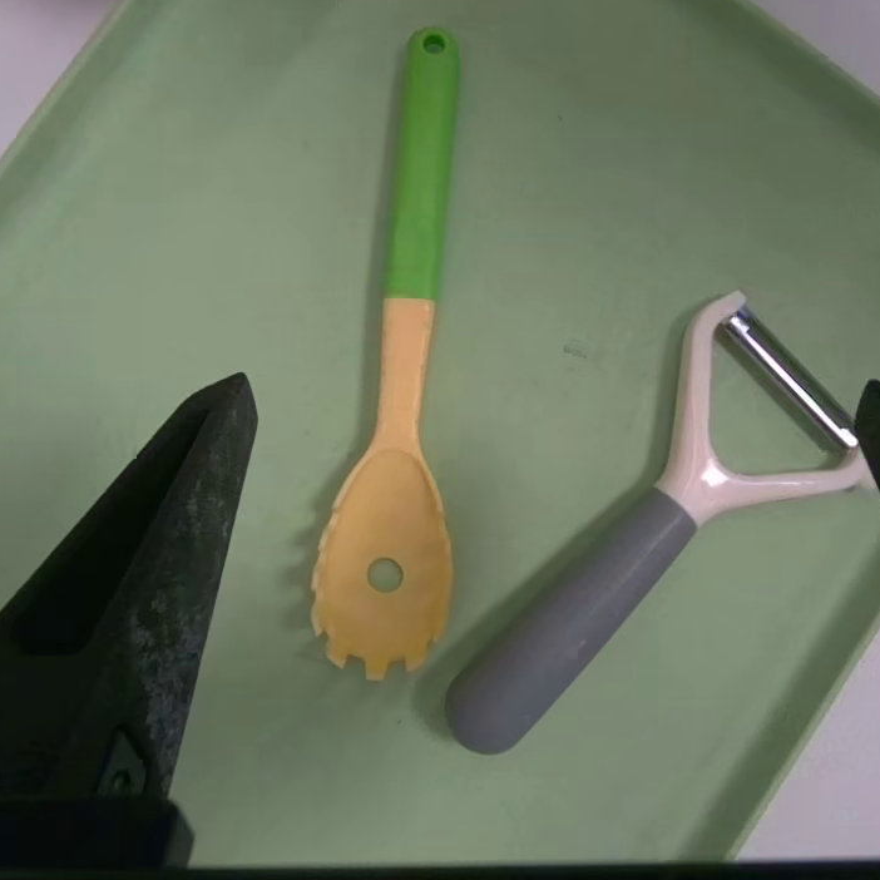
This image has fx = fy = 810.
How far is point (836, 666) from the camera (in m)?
0.23
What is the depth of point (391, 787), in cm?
22.5
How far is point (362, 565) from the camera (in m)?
0.22
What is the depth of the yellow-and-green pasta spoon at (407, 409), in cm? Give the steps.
Real size ≈ 17.1 cm
Opposite edges: (369, 678), (457, 58)
Size in pixels = √((457 - 369)² + (678 - 58)²) = 626 px
Depth = focal length · real size / size in pixels = 810 · 17.1 / 626 = 22.1 cm
